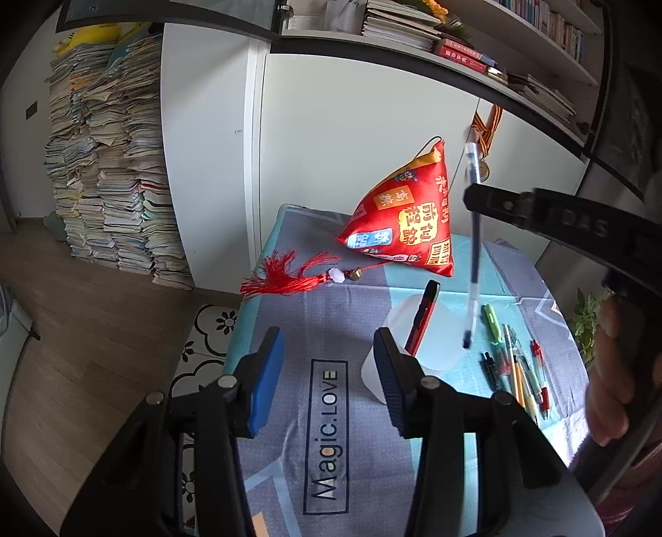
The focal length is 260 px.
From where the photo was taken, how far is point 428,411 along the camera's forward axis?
2.66 inches

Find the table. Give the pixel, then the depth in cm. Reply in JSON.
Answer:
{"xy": [289, 314], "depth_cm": 29.6}

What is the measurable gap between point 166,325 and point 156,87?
2.618 feet

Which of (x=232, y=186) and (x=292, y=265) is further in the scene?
(x=232, y=186)

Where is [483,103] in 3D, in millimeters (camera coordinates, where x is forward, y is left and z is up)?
(455, -383, 423)

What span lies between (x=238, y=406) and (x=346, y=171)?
627 millimetres

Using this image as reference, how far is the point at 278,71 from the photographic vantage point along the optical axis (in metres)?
0.440

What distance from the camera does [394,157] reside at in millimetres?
587

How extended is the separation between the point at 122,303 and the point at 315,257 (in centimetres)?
96.8

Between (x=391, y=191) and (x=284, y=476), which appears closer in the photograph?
(x=284, y=476)

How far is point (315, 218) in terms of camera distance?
1.497ft

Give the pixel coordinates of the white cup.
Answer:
(430, 331)

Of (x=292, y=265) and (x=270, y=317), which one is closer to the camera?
(x=270, y=317)

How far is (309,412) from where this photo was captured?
0.214 meters

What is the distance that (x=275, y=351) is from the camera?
10.3 cm

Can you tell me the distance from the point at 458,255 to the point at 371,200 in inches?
9.13

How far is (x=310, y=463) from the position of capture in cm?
17.6

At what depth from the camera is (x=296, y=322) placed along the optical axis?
0.288 m

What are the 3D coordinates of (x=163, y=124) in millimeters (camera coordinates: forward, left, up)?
(449, 420, 362)
